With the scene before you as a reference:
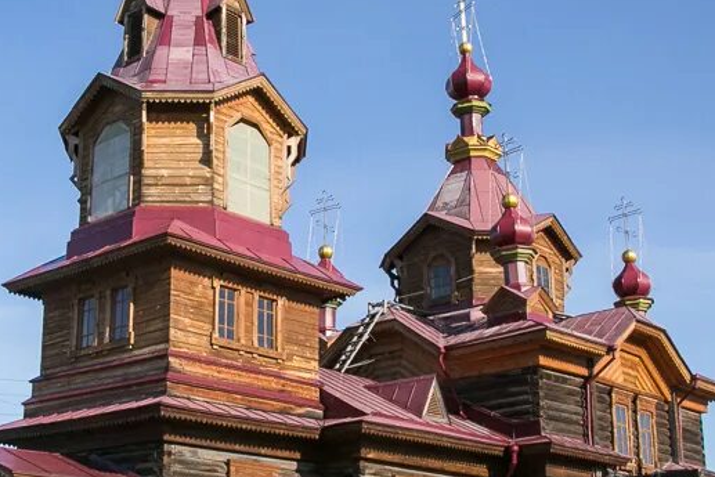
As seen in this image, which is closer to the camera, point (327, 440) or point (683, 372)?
point (327, 440)

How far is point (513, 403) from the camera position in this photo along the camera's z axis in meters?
28.7

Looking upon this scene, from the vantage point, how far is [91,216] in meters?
25.3

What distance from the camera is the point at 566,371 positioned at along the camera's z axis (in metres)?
29.3

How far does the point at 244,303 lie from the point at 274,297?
0.93m

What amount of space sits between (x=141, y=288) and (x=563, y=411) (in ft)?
35.7

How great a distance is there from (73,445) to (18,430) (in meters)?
1.40

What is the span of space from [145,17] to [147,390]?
28.0ft

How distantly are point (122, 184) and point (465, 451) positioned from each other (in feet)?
28.6

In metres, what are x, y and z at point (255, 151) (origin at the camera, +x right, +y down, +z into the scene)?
(-2.05, -1.74, 25.57)

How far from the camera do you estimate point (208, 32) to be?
26.4 meters

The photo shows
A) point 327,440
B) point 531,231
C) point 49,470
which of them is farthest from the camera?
point 531,231

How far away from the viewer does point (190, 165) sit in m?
24.5

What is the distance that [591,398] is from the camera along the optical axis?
2985cm

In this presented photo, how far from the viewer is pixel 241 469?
2237 cm

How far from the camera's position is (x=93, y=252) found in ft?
78.5

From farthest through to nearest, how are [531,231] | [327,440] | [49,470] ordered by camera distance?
[531,231], [327,440], [49,470]

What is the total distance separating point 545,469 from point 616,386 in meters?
4.55

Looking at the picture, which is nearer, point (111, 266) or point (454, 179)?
point (111, 266)

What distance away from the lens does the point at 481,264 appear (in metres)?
34.6

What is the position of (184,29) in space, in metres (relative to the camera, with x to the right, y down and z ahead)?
(-3.56, -4.29, 26.34)

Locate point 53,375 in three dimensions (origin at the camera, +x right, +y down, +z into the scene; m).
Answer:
(-5.84, 2.63, 24.23)

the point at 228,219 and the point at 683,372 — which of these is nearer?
the point at 228,219
